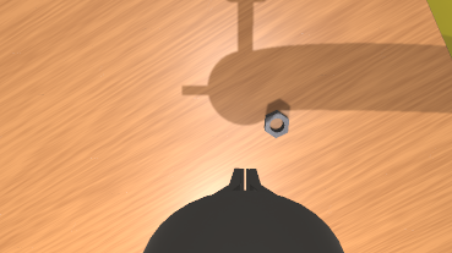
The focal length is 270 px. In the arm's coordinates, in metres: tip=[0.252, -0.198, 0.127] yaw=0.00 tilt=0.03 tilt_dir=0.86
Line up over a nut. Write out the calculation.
Nut: pixel (275, 129)
Going straight down, the gripper lands at: (242, 106)
Error right in the picture ≈ 0.048 m
Error up in the picture ≈ -0.033 m
Picture right, in the arm's axes = (cos(yaw), sin(yaw)) = (cos(0.00), sin(0.00)) = (1.000, 0.000)
Picture up, in the arm's axes = (-sin(yaw), cos(yaw)) = (0.000, 1.000)
Move = error right * picture right + error up * picture up = 0.048 * (1.000, 0.000) + (-0.033) * (0.000, 1.000) = (0.048, -0.033) m
Target = tip + move = (0.252, -0.198) + (0.048, -0.033) = (0.300, -0.231) m
Length of the move = sqrt(0.048^2 + (-0.033)^2) = 0.058 m
Lined up before moving (within 0.02 m)? 0.058 >= 0.02, so no
